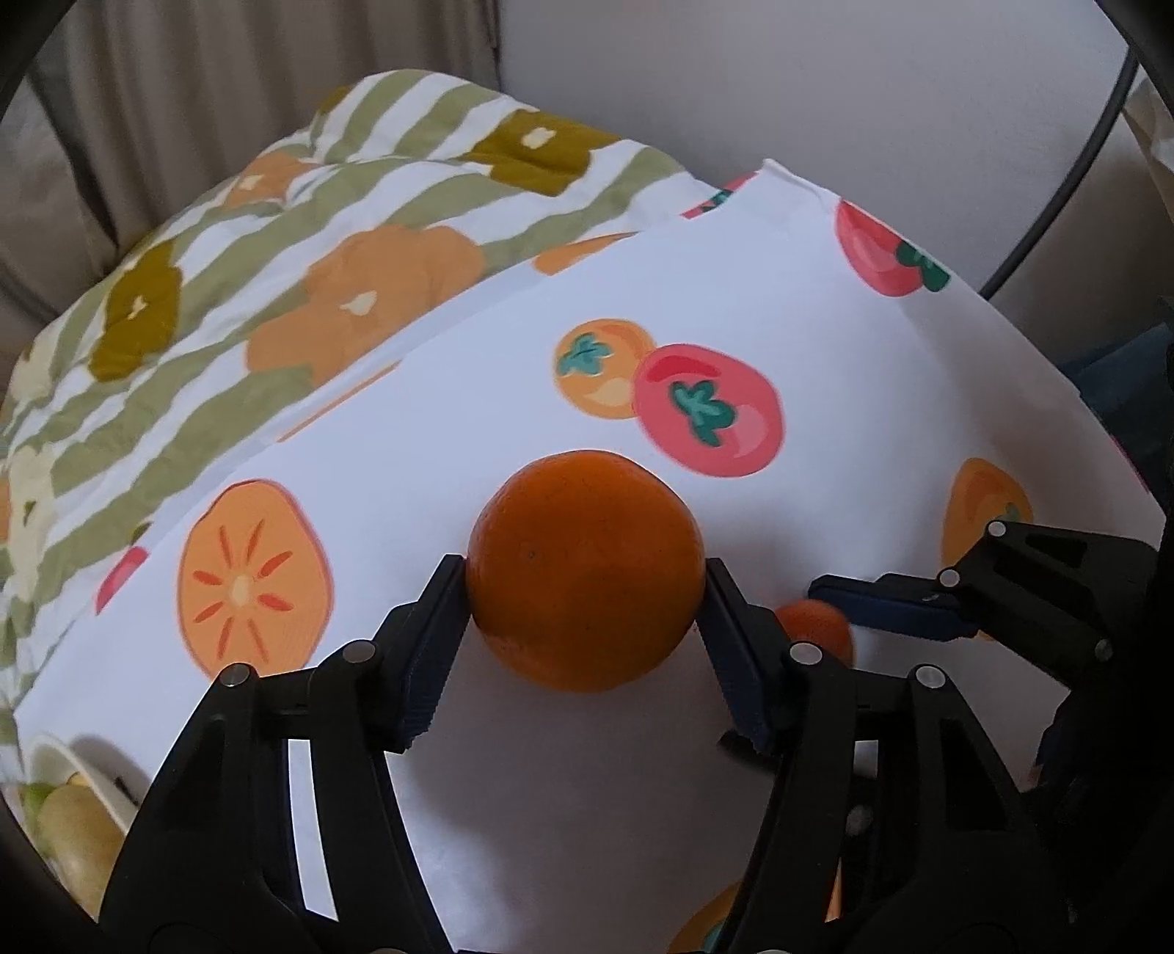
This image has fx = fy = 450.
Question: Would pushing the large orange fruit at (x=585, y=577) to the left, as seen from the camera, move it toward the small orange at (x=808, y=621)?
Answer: No

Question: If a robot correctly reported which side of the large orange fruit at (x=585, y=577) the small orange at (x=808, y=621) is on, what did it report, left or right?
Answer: Right

